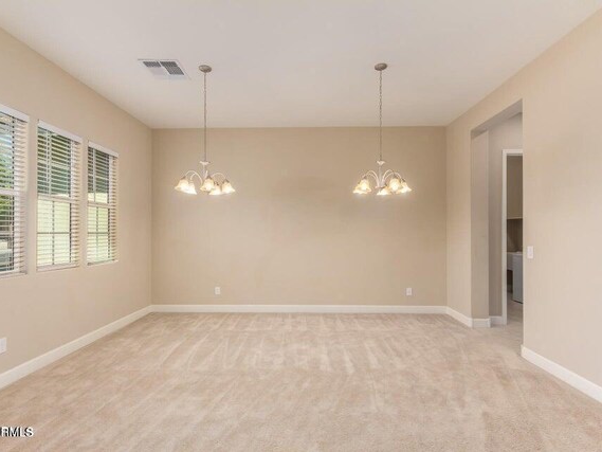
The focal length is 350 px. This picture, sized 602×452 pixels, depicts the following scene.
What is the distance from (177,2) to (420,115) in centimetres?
377

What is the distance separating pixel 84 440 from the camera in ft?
7.23

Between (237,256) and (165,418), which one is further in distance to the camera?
(237,256)

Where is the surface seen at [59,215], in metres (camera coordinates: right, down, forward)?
(-2.64, -0.12, 3.77)

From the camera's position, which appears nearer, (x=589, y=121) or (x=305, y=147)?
(x=589, y=121)

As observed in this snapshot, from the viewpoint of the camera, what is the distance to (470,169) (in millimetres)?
4929

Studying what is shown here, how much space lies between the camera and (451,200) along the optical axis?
5.58m

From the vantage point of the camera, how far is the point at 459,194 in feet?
17.3

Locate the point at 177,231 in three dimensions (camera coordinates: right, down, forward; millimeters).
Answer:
(-2081, 89, 5808)

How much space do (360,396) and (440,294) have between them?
342 cm

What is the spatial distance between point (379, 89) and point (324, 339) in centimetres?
316

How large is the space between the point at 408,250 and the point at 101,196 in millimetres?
4638

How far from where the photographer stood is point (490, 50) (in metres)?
3.32

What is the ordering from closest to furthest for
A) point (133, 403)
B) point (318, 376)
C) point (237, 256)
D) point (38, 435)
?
point (38, 435), point (133, 403), point (318, 376), point (237, 256)

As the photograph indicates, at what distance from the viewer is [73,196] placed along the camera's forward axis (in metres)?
4.00

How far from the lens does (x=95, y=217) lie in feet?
14.5

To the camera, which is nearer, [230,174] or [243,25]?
[243,25]

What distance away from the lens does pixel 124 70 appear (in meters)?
3.73

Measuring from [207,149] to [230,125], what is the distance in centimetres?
56

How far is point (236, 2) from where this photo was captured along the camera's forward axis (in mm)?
2637

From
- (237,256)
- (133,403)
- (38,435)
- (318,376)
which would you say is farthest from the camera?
(237,256)

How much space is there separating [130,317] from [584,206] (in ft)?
18.3

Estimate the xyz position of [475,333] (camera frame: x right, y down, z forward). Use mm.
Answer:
(2307, 1426, 4600)
